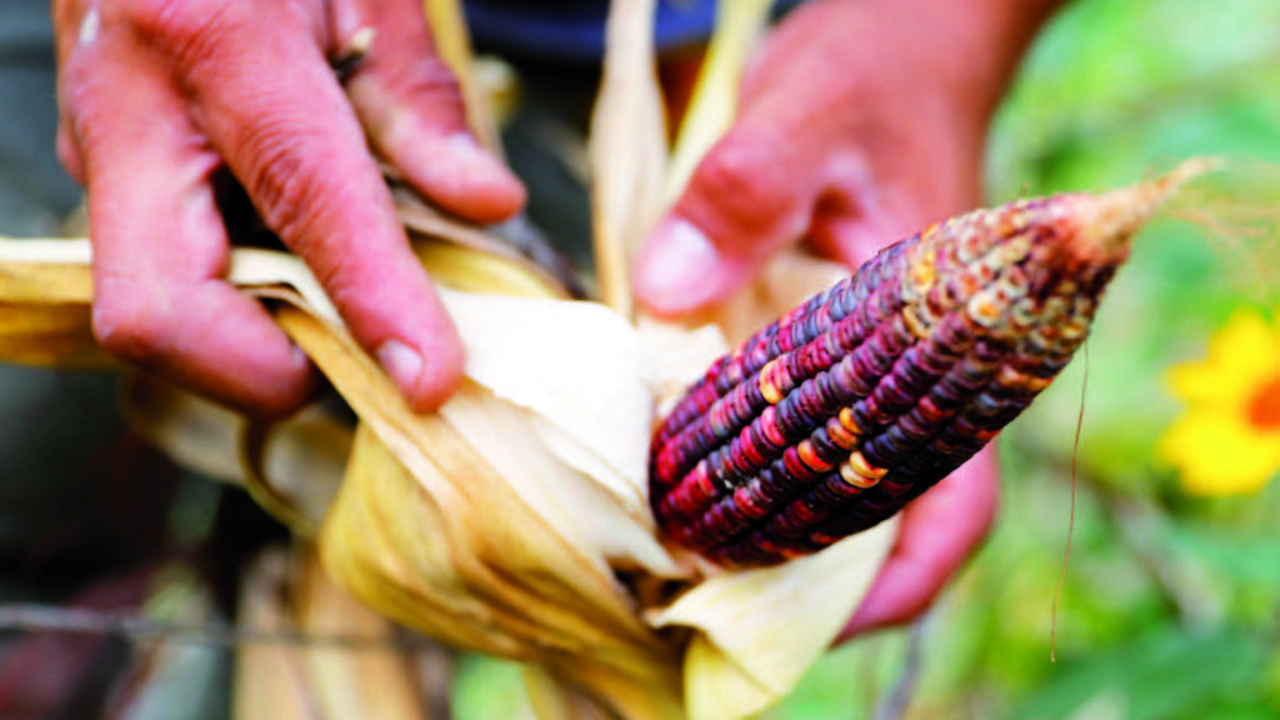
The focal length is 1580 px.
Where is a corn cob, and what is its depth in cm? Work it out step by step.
Position in the image: (889, 378)
Opposite edges: (661, 528), (1195, 170)
Apparent size = √((1195 − 661)² + (528 − 170)²) = 643 px
Real size ≈ 11.5 cm
Distance from the camera = focal length × real size / apparent size = 1580 × 11.5 / 643 = 28.3 cm
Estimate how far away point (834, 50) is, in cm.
41.4
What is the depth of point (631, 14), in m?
0.41
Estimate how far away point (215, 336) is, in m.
0.33
